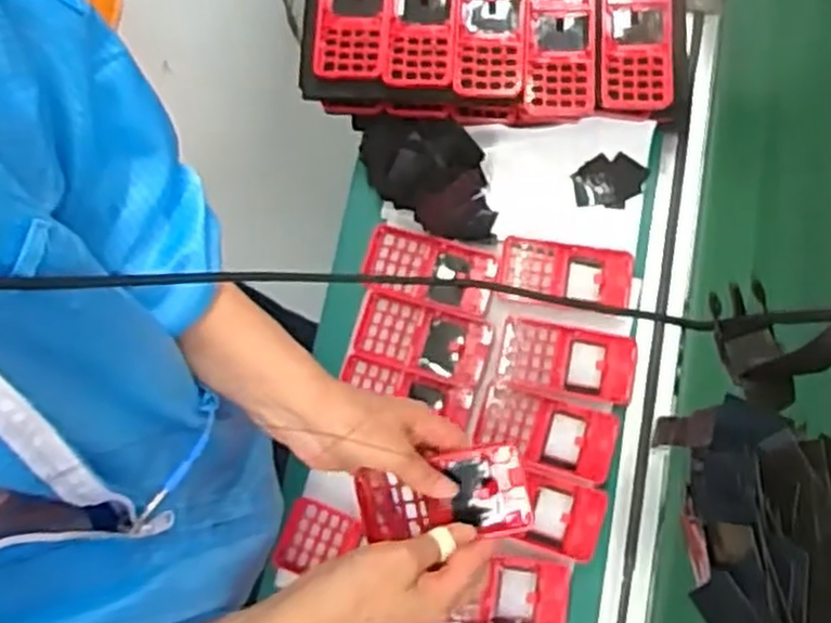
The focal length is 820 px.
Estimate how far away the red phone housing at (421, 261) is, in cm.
76.2
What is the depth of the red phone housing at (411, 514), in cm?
59.0
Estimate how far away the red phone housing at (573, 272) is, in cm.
76.1
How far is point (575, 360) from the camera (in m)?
0.734
